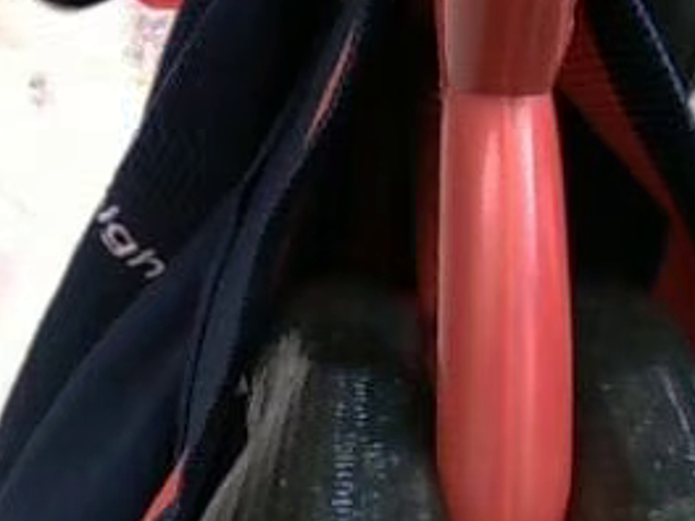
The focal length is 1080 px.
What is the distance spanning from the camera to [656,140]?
0.263 ft

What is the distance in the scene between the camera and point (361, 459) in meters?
0.062

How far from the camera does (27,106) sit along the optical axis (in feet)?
3.518

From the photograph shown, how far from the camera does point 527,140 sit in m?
0.067

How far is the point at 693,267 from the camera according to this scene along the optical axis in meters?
0.086

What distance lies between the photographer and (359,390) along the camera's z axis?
0.067 meters

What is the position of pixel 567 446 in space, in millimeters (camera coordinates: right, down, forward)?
(14, 11, 65)

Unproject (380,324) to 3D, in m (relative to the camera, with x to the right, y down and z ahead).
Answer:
(0.002, 0.004, 0.073)

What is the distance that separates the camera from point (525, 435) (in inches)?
2.47

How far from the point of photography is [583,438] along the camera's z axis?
6.6cm

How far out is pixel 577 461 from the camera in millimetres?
65

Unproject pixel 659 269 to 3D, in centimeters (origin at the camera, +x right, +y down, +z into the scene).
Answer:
(2.6, 0.1, 8.8)
